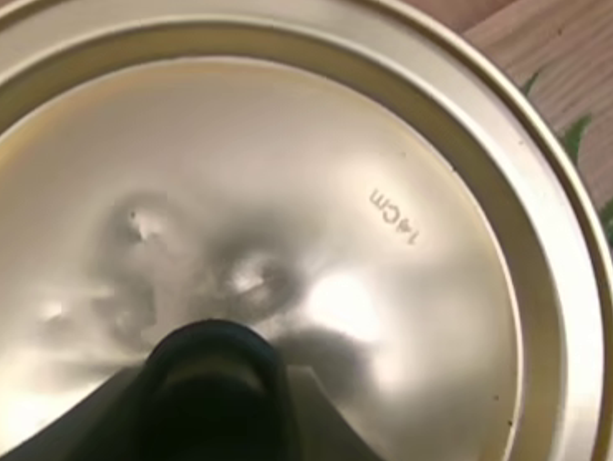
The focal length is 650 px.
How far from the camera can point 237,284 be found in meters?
0.140

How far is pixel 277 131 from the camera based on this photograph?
0.458 feet

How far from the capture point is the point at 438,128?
142 millimetres

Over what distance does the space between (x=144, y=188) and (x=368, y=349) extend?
60 millimetres

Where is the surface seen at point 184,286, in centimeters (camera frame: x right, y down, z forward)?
(-2.6, 1.2, 13.8)

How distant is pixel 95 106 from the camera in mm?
136

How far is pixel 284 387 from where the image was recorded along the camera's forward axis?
0.373ft

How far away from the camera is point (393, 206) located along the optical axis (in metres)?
0.143

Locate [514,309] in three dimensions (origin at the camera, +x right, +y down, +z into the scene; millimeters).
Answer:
(47, 18, 146)

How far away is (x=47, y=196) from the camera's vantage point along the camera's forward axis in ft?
0.440

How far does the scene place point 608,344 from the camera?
14.1cm

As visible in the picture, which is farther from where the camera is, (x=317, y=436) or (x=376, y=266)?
(x=376, y=266)

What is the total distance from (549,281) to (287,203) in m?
0.059

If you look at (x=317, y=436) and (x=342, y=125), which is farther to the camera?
(x=342, y=125)

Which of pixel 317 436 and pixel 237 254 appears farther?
pixel 237 254

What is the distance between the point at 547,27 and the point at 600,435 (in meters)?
0.165

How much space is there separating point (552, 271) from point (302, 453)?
0.081 meters

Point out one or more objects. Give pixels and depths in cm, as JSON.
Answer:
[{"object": "lid", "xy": [406, 251], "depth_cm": 14.4}]
